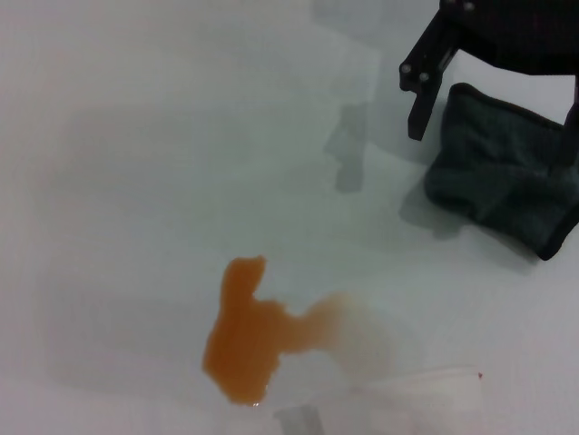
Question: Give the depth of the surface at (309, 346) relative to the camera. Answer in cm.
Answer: I'd say 28.2 centimeters.

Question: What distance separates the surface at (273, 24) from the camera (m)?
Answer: It's about 0.410 meters away.

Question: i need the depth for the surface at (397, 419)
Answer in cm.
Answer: About 27.0 centimeters.

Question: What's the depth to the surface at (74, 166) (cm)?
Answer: The camera is 31.6 centimeters from the surface at (74, 166).

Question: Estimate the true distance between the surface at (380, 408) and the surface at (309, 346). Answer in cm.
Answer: Estimated: 4.5 centimeters.

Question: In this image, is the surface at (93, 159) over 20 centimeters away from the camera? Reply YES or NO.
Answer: YES.

